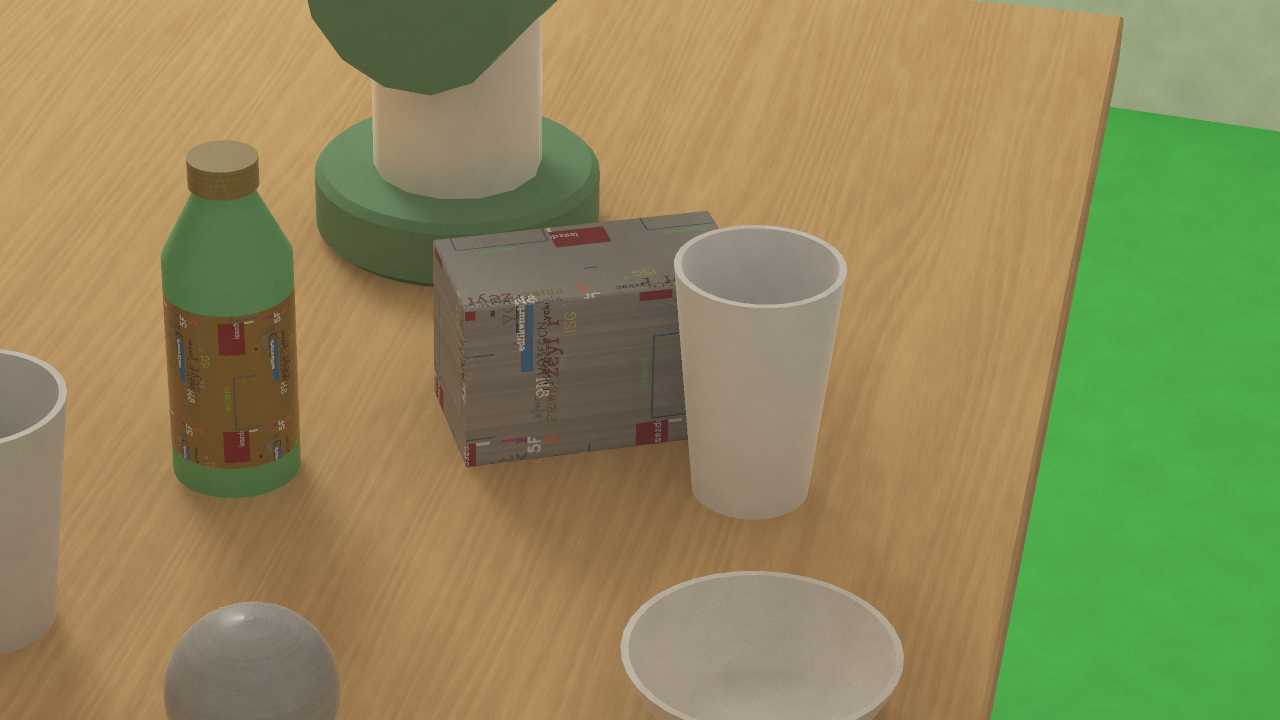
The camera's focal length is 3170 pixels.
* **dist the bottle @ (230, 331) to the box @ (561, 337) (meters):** 0.15
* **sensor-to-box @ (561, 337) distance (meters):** 1.38
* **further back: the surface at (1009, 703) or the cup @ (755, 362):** surface at (1009, 703)
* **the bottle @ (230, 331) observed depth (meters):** 1.33
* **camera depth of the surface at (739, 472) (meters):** 1.35
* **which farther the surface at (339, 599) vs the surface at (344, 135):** surface at (344, 135)
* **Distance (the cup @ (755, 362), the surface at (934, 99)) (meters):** 0.45
